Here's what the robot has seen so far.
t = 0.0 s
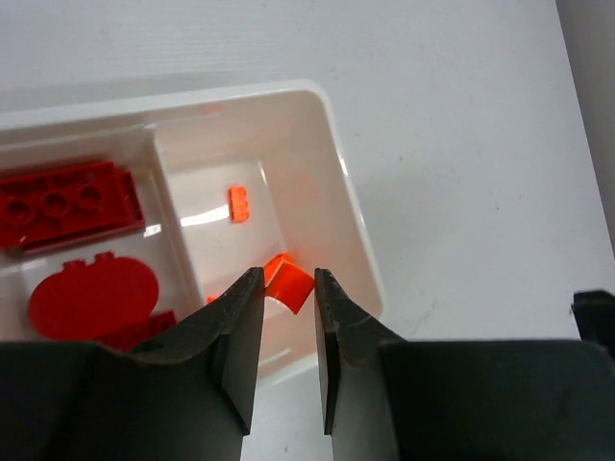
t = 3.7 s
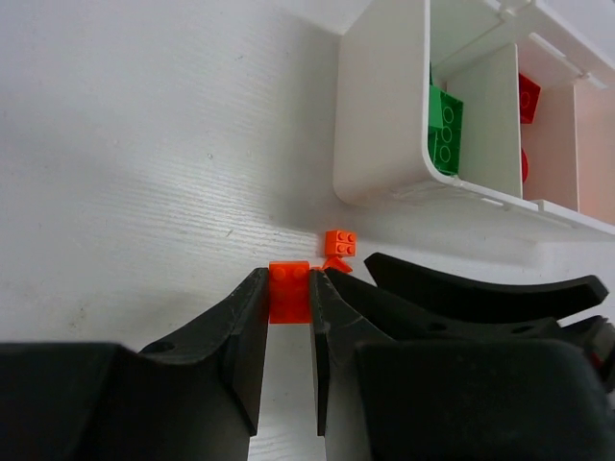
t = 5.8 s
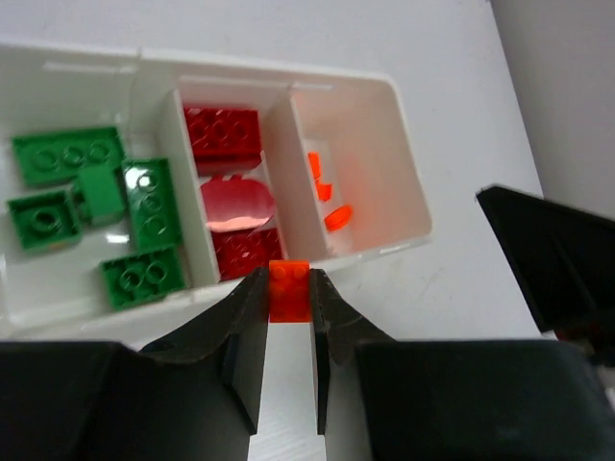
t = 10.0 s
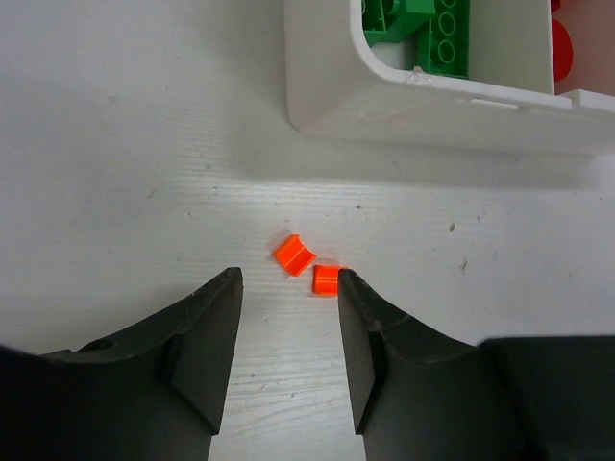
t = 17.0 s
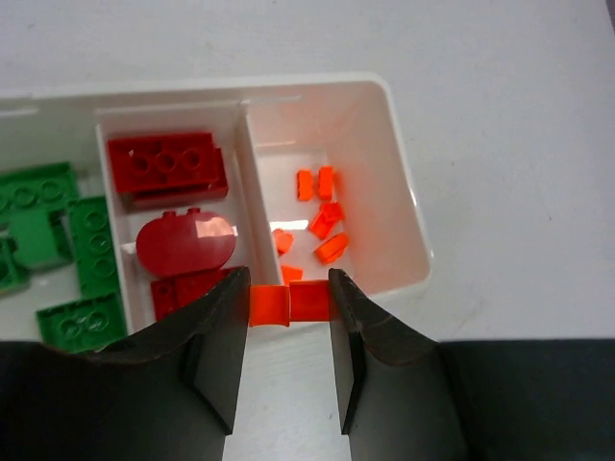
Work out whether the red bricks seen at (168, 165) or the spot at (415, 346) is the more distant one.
the red bricks seen at (168, 165)
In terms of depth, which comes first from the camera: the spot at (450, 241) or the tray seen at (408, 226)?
the tray seen at (408, 226)
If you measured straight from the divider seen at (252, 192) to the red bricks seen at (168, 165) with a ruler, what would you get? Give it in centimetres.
5.6 cm
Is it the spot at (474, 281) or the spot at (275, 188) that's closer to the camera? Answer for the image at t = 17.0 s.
the spot at (275, 188)
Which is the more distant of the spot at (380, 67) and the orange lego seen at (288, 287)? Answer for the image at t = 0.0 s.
the spot at (380, 67)
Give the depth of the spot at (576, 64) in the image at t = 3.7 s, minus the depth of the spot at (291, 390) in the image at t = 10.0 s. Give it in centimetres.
9.8 cm
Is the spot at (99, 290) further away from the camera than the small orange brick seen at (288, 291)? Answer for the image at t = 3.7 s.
yes
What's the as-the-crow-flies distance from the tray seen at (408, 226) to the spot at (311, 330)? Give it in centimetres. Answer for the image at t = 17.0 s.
11.6 cm
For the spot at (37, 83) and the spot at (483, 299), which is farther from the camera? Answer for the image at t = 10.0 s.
the spot at (483, 299)
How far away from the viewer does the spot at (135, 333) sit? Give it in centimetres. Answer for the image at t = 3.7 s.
18.4 cm
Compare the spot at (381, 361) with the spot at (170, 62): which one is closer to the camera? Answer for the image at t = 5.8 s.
the spot at (381, 361)
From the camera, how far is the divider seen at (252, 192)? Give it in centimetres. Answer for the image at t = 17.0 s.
25.8 cm
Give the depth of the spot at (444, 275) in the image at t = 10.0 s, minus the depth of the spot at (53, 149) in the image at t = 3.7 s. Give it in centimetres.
6.5 cm
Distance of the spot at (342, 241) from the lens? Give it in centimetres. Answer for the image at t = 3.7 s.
24.2 cm
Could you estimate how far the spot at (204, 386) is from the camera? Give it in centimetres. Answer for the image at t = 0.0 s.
6.3 cm
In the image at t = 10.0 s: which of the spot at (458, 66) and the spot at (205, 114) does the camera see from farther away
the spot at (458, 66)
